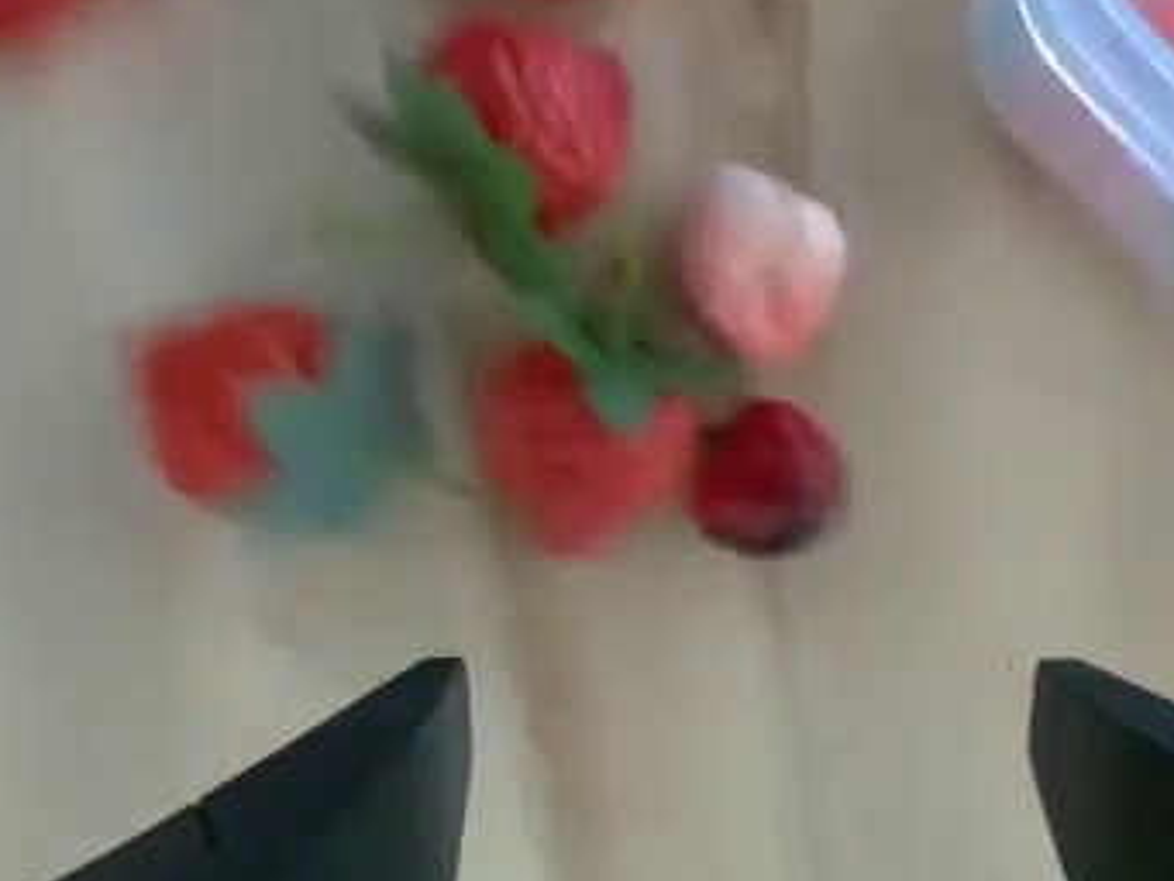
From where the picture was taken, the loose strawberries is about 157 millimetres away.
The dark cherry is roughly 23 millimetres across.
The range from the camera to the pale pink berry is 164 millimetres.
